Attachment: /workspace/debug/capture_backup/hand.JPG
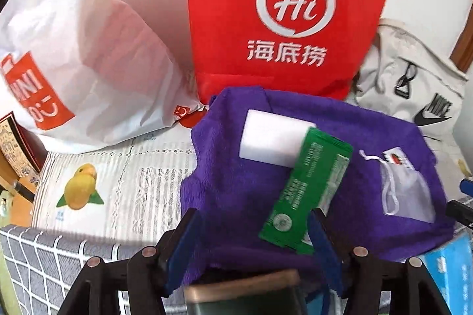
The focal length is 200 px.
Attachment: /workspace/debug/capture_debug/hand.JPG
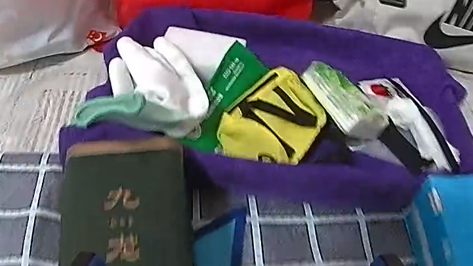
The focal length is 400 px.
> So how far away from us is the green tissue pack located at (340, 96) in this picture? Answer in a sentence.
The depth is 33.4 cm.
